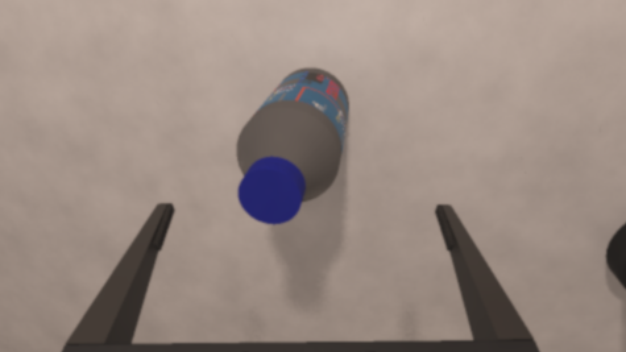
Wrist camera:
**Question:** i need the depth for the bottle at (293, 145)
A. 40mm
B. 183mm
C. 85mm
**Answer:** B.

**Question:** Which would the camera see as farther away: the spot at pixel (518, 302) or the spot at pixel (231, 54)?
A. the spot at pixel (518, 302)
B. the spot at pixel (231, 54)
**Answer:** A.

**Question:** ok so the spot at pixel (598, 303) and the spot at pixel (427, 75), which one is further away from the camera in this shot
A. the spot at pixel (427, 75)
B. the spot at pixel (598, 303)
**Answer:** B.

**Question:** does the spot at pixel (361, 158) sit closer to the lens than the spot at pixel (473, 20) does
A. Yes
B. No
**Answer:** B.

**Question:** how far away is the spot at pixel (119, 231) from the camera in this shot
A. 385mm
B. 260mm
**Answer:** A.

**Question:** Work out how far the bottle at (293, 145) is from the spot at pixel (518, 302).
A. 305mm
B. 89mm
C. 165mm
**Answer:** A.

**Question:** Now find how far the spot at pixel (361, 158) is from the spot at pixel (598, 303).
A. 268mm
B. 406mm
**Answer:** A.

